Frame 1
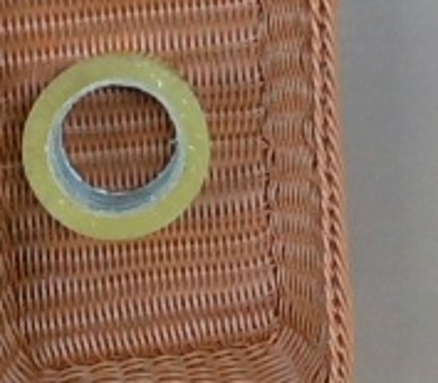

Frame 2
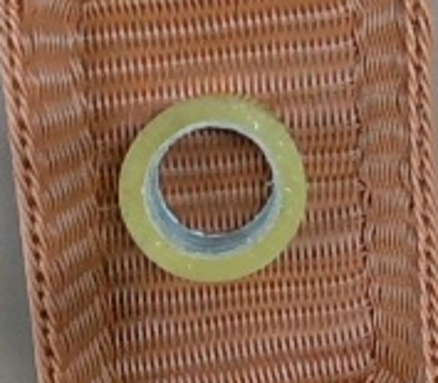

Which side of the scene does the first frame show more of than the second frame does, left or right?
right
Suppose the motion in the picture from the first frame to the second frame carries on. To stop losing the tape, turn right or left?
right
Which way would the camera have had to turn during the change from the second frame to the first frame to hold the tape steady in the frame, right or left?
left
